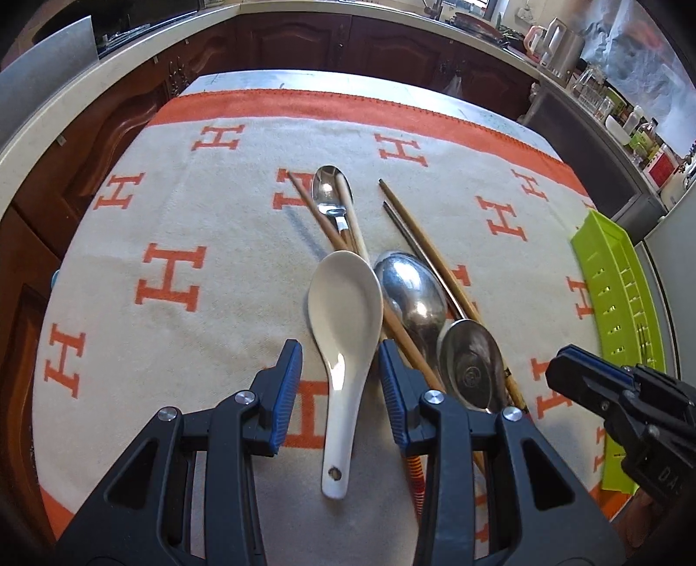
<question>need distance the spot at column 353, row 227 to the white ceramic spoon at column 345, row 322
Give it in centimetres.</question>
<answer>roughly 6.1 cm</answer>
<question>What is the distance between the camera and the white ceramic spoon at column 345, row 322, in centimetres?</question>
<answer>roughly 12.9 cm</answer>
<question>What's the camera's distance to the spot at column 165, row 385, in centimetres?</question>
<answer>roughly 10.9 cm</answer>
<question>What distance separates the spot at column 353, row 227 from the camera, in centimetres?</question>
<answer>roughly 16.1 cm</answer>
<question>What's the distance from my viewpoint to the spot at column 385, row 304, in centimetres?</question>
<answer>roughly 13.5 cm</answer>
<question>What is the Euclidean distance between the spot at column 474, row 431 and the spot at column 385, row 304, in centimetres?</question>
<answer>roughly 7.9 cm</answer>
<question>distance camera the spot at column 457, row 440
Give it in centimetres.</question>
<answer>roughly 5.7 cm</answer>
<question>How far would I have to move to get from the spot at column 434, row 147 to the spot at column 202, row 115 in a straight line, in centimetres?</question>
<answer>roughly 25.2 cm</answer>
